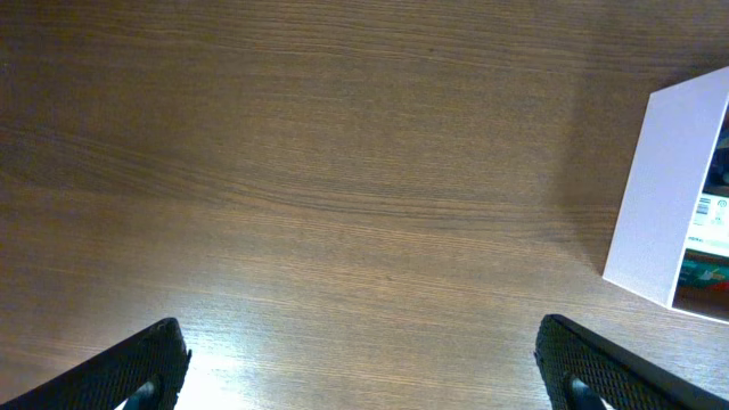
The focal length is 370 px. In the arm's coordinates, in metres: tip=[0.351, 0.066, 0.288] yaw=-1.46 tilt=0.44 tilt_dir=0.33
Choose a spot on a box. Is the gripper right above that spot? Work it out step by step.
Box: pixel (669, 246)
Where the gripper would land: (393, 230)
Offset right in the image ≈ 0.222 m
Offset up in the image ≈ -0.001 m
Image right, in the arm's axes = (cos(yaw), sin(yaw)) = (cos(-1.46), sin(-1.46)) = (0.111, -0.994)
Image up, in the arm's axes = (-sin(yaw), cos(yaw)) = (0.994, 0.111)
Move = offset right × image right + offset up × image up = 0.222 × (0.111, -0.994) + (-0.001) × (0.994, 0.111) = (0.024, -0.221) m
New position = tip + move = (0.351, 0.066) + (0.024, -0.221) = (0.375, -0.155) m
Distance to move = √(0.024² + (-0.221)²) = 0.222 m
Lined up (within 0.02 m)? 0.222 ≥ 0.02, so no
